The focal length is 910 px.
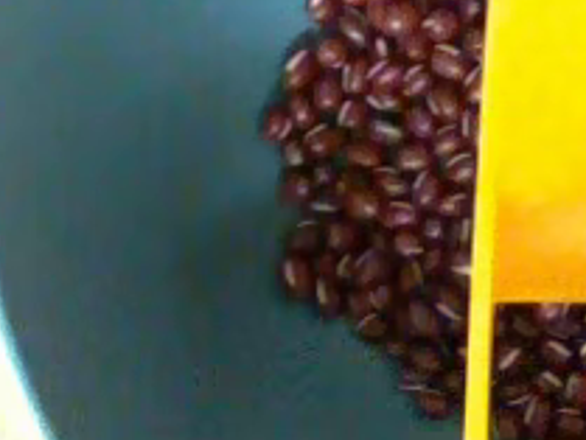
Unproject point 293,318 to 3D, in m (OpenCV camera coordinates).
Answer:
(0.001, 0.018, 0.170)

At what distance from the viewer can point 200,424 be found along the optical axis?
148mm

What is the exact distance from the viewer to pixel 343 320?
17.5cm

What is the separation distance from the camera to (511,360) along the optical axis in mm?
165

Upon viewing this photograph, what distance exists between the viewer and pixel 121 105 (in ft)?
0.506

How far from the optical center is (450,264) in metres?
0.168

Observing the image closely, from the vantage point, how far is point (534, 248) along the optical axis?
0.109 m

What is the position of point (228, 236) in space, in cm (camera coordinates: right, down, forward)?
(-1.0, 0.3, 16.7)

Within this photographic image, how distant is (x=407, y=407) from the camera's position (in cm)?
17.0

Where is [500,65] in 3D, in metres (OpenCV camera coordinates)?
(0.024, -0.018, 0.103)

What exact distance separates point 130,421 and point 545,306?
7.2 centimetres

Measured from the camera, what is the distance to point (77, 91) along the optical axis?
0.148m

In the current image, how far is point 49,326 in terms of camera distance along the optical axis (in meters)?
0.141

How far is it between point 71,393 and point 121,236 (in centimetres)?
2.7

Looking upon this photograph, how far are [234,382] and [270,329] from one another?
1.4cm
